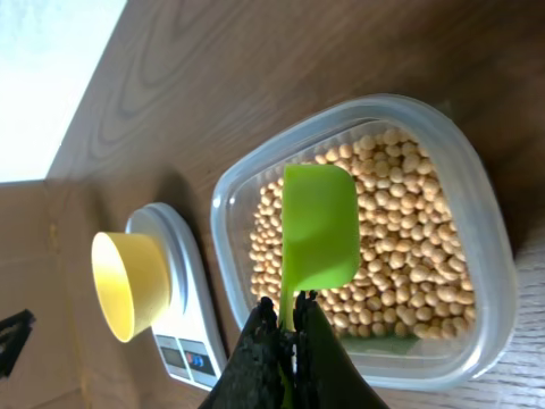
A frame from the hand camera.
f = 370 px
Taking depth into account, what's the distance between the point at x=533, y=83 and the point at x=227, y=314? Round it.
around 32 cm
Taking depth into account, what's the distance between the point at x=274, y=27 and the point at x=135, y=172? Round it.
around 33 cm
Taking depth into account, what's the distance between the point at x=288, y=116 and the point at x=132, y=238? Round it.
around 22 cm
